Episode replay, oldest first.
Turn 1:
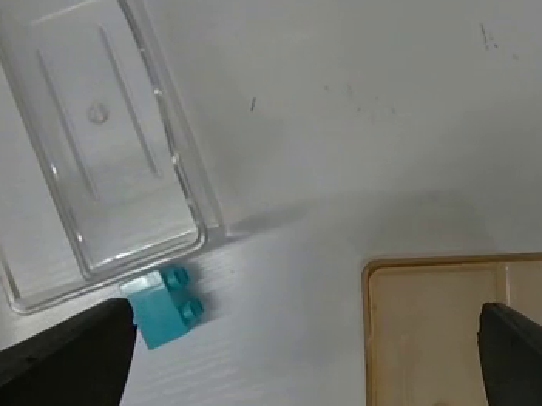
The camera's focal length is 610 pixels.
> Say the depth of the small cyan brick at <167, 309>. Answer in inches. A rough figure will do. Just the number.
10
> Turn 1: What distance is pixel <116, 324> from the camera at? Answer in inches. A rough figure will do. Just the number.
6
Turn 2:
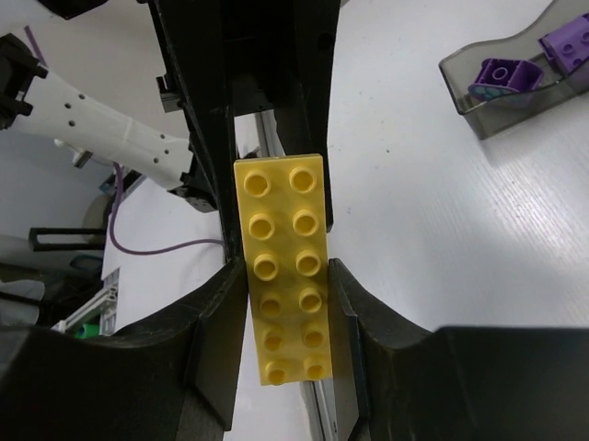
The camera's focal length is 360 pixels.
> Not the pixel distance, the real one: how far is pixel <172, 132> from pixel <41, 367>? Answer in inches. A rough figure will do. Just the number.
35
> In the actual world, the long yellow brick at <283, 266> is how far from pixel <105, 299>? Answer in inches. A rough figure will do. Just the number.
34
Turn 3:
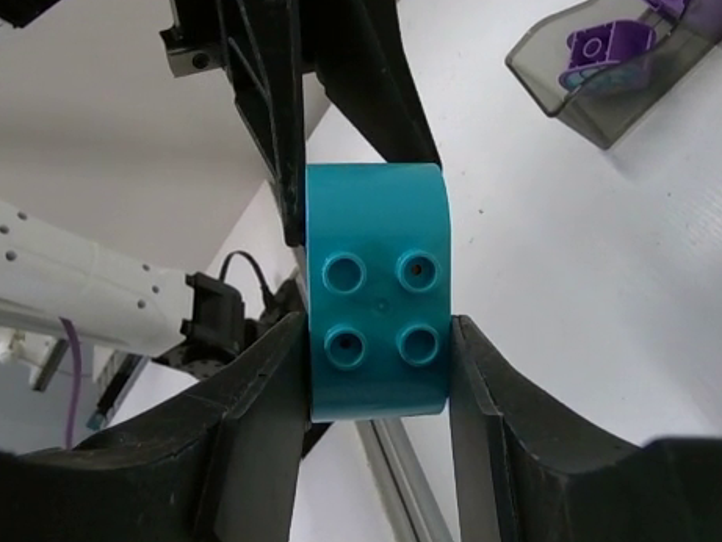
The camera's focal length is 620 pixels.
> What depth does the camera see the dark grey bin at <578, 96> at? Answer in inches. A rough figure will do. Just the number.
15
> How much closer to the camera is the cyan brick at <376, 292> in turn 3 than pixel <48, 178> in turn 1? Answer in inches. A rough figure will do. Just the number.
7
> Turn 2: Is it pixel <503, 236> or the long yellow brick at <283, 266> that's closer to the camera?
long yellow brick at <283, 266>
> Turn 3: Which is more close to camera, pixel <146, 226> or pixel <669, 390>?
pixel <669, 390>
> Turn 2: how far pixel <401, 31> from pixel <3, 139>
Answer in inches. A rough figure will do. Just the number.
102
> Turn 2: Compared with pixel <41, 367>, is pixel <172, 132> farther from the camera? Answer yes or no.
Yes.
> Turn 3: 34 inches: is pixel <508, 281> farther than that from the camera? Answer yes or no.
No.
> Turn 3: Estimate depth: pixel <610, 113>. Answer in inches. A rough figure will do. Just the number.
15
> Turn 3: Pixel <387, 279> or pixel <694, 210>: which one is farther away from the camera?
pixel <694, 210>
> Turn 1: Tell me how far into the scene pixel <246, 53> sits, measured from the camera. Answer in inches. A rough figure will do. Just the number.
12
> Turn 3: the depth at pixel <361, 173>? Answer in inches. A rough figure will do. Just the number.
6
